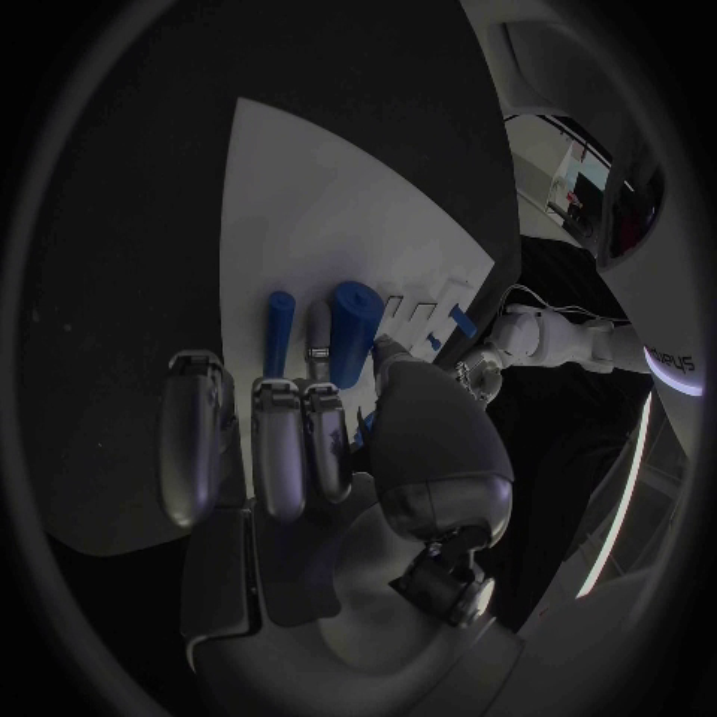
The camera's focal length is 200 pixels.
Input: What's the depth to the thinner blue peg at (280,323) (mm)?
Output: Roughly 91 millimeters from the viewpoint.
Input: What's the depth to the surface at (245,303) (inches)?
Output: Approximately 3.4 inches.
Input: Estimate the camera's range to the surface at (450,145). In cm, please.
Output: Maybe 9.2 centimeters.
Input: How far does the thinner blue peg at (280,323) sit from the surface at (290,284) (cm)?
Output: Looks like 1.7 centimeters.
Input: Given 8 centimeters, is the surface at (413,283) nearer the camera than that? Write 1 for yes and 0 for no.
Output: 0
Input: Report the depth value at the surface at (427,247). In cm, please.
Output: Maybe 14.0 centimeters.
